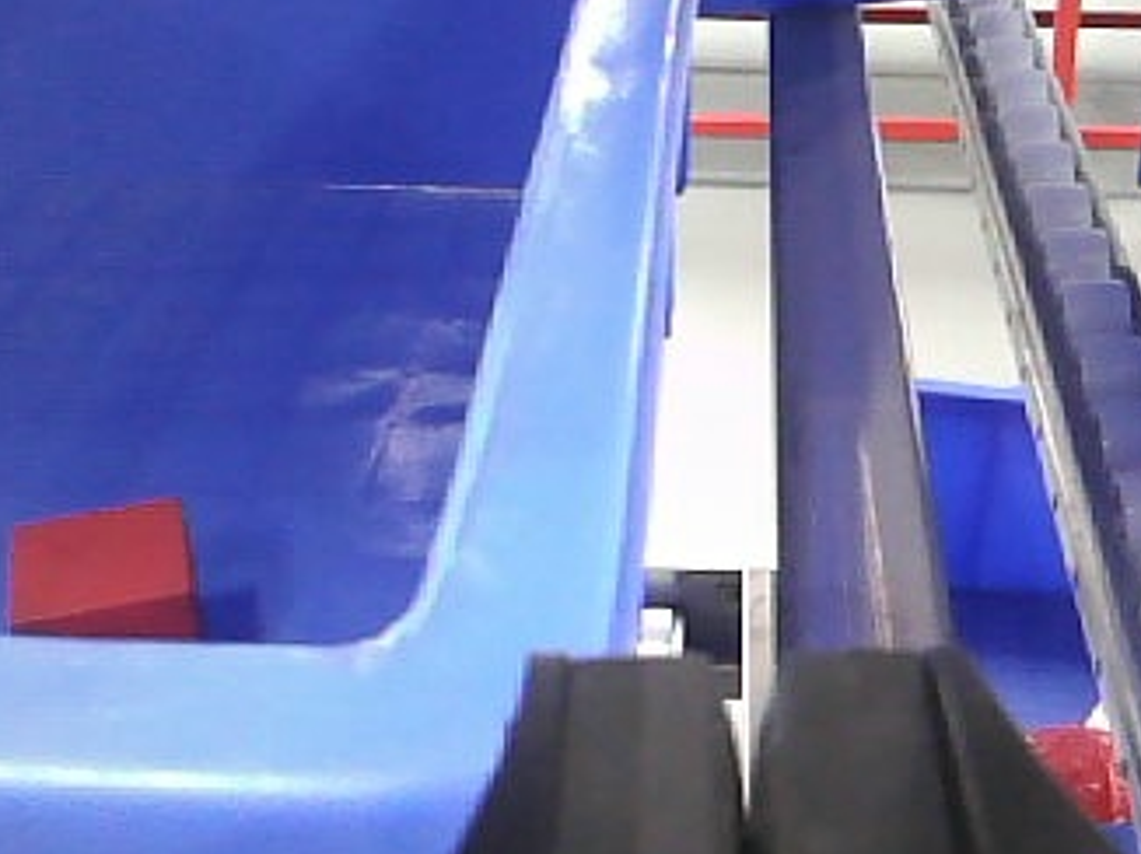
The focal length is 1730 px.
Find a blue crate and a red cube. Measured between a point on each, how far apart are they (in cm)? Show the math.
Blue crate: at (572, 323), depth ≈ 20.1 cm
Red cube: at (99, 561), depth ≈ 36.7 cm
Gap across the image ≈ 12.7 cm
Depth gap = 36.7 - 20.1 = 16.6 cm
Distance = √(gap across the image² + depth gap²) = √(12.7² + 16.6²) = 20.9 cm
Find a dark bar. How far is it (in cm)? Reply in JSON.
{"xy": [848, 323], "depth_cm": 52.1}
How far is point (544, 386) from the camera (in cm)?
18.9
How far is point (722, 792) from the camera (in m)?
0.096
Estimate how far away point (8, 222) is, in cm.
57.8
